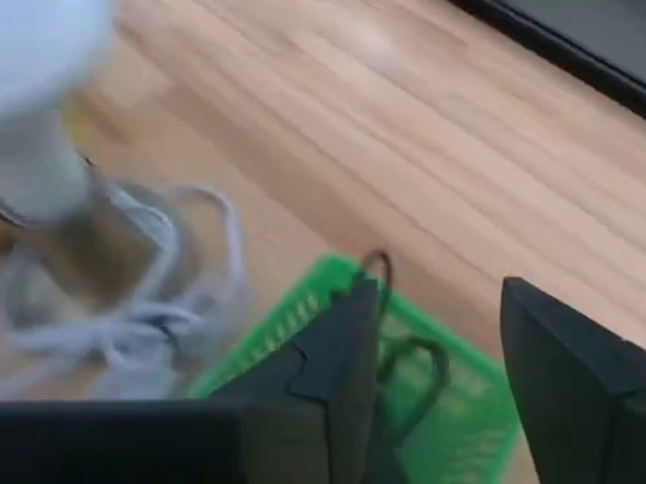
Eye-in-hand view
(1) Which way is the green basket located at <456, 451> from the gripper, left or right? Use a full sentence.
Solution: To bring the tool in line with the green basket located at <456, 451>, nudge it right.
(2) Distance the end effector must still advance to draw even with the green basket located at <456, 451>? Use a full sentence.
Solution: In the pointing direction, the distance still to close between the jaws and the green basket located at <456, 451> is 5.6 centimeters.
